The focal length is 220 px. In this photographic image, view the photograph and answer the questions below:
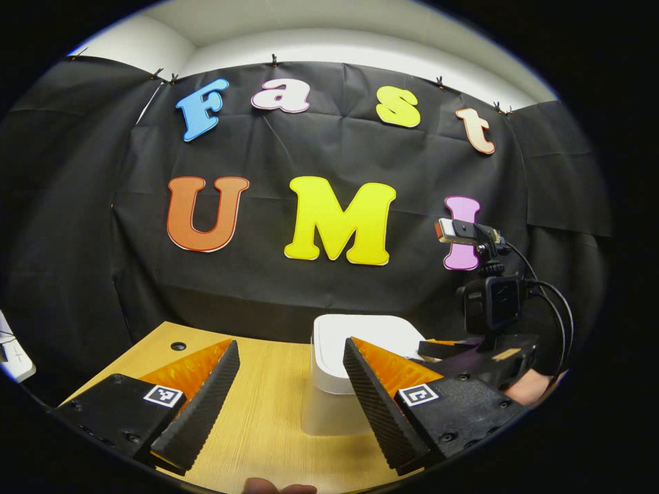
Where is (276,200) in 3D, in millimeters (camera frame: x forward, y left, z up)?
(646, 158, 163)

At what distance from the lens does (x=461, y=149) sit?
2.238 ft

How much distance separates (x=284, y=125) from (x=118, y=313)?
100.3cm

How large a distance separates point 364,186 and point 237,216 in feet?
1.36

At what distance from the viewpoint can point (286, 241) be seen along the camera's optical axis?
2.147 ft

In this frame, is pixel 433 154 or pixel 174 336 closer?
pixel 174 336

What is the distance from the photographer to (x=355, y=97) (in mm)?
657

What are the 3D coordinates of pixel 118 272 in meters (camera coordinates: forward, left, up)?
(0.500, 0.735, -0.100)

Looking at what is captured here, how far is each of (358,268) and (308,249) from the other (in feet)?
0.57

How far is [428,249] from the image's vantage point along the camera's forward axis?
697 mm

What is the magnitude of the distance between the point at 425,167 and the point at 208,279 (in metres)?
0.87

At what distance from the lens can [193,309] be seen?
0.60m

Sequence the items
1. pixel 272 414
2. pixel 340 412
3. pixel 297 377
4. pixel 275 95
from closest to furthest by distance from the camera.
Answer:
pixel 340 412 < pixel 272 414 < pixel 297 377 < pixel 275 95

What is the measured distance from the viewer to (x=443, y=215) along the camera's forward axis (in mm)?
697

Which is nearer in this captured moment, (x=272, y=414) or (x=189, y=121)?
(x=272, y=414)

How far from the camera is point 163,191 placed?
1.834ft

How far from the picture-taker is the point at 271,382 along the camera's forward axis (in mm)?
432

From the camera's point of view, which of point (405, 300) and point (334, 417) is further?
point (405, 300)

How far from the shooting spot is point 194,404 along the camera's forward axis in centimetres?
5.2

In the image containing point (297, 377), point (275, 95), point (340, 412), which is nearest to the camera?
point (340, 412)

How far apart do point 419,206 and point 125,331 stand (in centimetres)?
123.5

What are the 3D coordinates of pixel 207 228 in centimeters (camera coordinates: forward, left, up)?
(61.3, 38.1, 7.1)

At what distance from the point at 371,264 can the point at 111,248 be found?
0.91m
